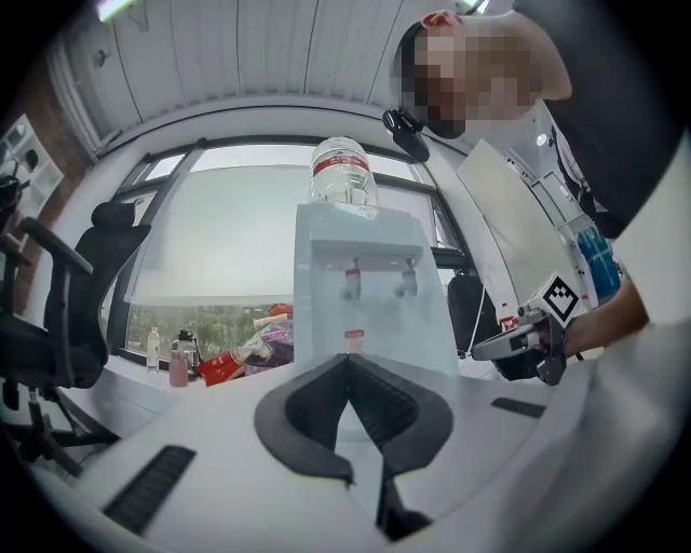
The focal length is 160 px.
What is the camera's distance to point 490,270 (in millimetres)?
984

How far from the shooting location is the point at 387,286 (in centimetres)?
30.8

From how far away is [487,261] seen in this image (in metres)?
1.010

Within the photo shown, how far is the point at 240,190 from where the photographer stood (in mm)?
1059

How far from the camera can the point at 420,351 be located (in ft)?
0.873

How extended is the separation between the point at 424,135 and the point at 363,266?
7.591 ft

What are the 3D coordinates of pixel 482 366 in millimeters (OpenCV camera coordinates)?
(647, 428, 573)

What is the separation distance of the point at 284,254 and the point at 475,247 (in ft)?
4.754

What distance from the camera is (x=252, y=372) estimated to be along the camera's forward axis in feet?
1.498

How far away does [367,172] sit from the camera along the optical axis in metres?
0.471

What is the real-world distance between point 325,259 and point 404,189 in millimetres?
1524

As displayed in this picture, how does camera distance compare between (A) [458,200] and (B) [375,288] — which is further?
(A) [458,200]

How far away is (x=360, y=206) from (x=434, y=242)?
1365 mm

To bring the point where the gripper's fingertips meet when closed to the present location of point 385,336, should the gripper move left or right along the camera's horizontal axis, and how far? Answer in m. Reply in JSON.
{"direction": "right", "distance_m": 0.063}

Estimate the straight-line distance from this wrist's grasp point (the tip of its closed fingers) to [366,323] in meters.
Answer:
0.166

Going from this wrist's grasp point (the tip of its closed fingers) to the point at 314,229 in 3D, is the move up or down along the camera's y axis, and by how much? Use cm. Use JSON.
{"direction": "up", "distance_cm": 13.7}

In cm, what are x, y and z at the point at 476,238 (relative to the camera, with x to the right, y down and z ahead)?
(107.4, -31.1, 109.8)

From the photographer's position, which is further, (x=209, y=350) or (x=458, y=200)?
(x=458, y=200)

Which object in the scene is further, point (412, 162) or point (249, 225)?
point (412, 162)

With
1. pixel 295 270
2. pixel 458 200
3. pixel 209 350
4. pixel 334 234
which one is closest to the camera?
pixel 295 270

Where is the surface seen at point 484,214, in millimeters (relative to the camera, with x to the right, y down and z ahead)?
(1099, -489, 1008)

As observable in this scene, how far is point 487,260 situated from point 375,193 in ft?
3.791

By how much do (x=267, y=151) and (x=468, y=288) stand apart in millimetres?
2127

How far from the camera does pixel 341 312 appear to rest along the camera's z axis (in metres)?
0.269

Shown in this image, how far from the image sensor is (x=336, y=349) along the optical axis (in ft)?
0.796

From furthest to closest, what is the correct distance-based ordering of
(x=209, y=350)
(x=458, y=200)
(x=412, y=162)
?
(x=412, y=162), (x=458, y=200), (x=209, y=350)

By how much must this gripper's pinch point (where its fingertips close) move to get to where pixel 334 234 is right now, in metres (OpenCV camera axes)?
(-0.027, -0.127, 0.174)
